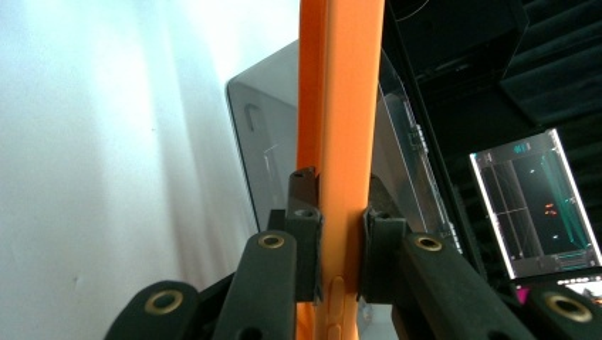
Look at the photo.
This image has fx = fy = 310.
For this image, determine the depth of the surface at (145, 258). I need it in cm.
Close to 13 cm.
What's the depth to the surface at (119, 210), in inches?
I'd say 5 in.
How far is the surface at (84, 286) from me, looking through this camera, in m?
The surface at (84, 286) sits about 0.10 m away.
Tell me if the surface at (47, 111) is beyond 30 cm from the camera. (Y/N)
N.
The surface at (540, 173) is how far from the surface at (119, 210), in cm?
Around 154 cm.
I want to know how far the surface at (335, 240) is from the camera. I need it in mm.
It's 78 mm away.
